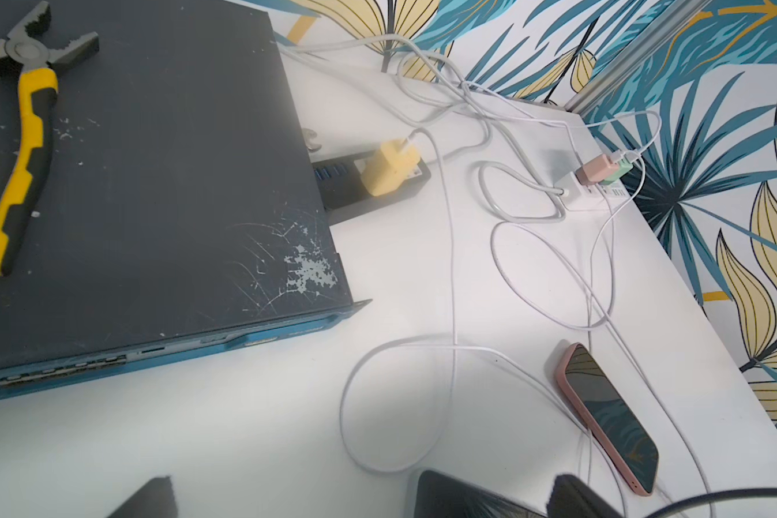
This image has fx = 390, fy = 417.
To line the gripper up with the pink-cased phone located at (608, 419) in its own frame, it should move 11 in to the right and 10 in down.
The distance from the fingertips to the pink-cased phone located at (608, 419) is 18 in.
